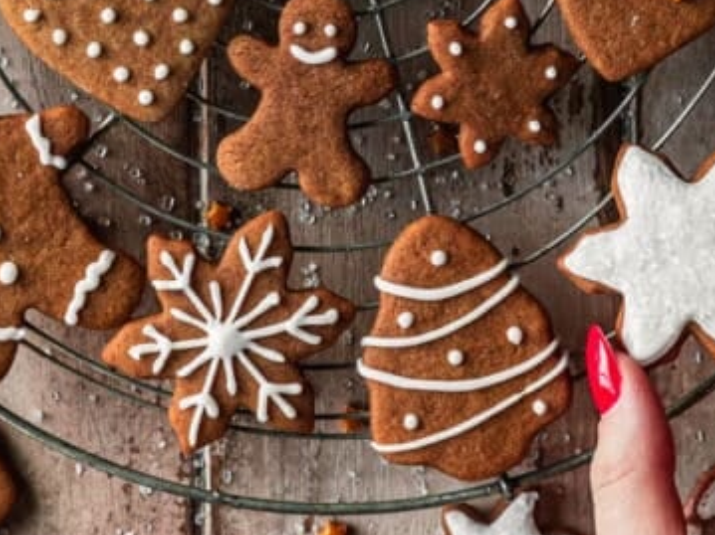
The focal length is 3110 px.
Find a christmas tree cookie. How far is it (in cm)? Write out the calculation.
Location: (459, 355)
Opposite edges: (431, 215), (482, 476)
Size in the image = √((482 − 431)² + (476 − 215)²) = 266 px
Physical size ≈ 6.3 cm
Depth = focal length × physical size ÷ size in the image = 3110 × 6.3 ÷ 266 = 73.7 cm
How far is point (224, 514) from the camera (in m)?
0.767
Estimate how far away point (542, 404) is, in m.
0.736
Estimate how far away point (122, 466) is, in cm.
76.4
